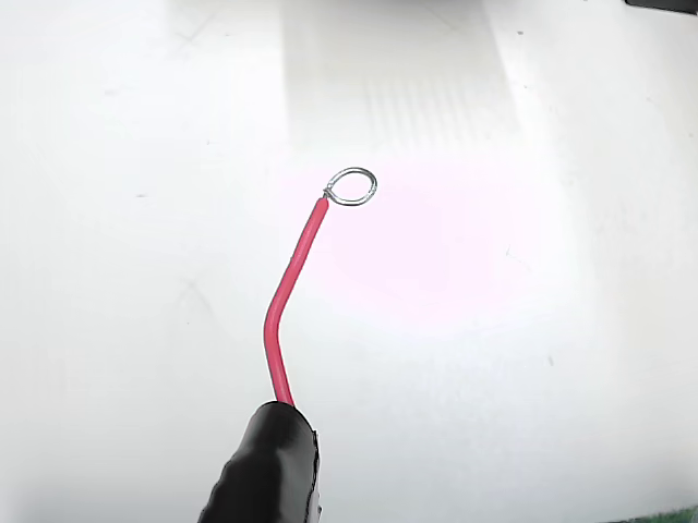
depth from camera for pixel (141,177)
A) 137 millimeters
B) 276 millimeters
B

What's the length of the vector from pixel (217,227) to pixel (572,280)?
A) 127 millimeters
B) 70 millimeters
A

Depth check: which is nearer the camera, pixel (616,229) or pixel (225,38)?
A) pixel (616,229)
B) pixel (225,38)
A

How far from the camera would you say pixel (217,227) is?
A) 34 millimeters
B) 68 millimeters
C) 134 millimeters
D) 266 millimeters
D

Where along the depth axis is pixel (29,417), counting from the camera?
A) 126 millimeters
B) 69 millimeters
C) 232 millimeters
C

